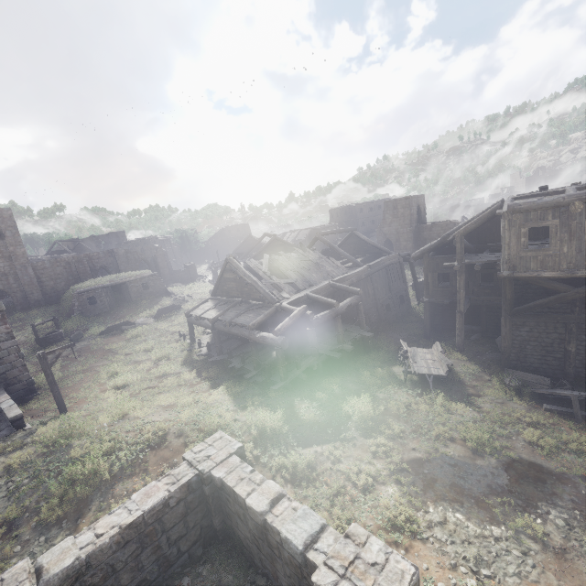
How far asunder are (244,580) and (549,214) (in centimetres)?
1628

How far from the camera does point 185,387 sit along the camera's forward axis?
1673 centimetres

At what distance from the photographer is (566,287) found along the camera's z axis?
12945 millimetres

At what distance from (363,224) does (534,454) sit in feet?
178

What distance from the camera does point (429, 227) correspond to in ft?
143

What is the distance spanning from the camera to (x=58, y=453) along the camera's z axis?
1110cm

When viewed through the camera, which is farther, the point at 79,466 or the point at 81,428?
the point at 81,428

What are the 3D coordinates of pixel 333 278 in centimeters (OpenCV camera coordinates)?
(302, -105, 2172)

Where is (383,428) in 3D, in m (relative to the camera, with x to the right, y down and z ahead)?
(3.69, 5.52, 11.98)

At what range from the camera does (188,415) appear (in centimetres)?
1329

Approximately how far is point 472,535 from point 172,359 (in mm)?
19126

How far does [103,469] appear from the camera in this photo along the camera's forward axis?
33.0ft

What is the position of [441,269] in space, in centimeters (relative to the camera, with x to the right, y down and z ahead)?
(989, -155, 1947)

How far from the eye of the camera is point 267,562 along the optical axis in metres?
6.71

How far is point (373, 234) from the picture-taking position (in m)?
58.2

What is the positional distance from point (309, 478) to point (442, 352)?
33.9 ft

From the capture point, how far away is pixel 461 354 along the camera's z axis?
17.3m

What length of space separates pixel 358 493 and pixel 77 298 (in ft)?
103

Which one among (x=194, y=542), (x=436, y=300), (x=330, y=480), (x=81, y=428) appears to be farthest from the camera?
(x=436, y=300)

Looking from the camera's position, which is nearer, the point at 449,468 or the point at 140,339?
the point at 449,468

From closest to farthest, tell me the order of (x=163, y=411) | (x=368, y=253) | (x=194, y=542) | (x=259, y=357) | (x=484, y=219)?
(x=194, y=542) → (x=163, y=411) → (x=484, y=219) → (x=259, y=357) → (x=368, y=253)

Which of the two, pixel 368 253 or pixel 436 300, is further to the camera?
pixel 368 253

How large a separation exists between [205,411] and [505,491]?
11411 millimetres
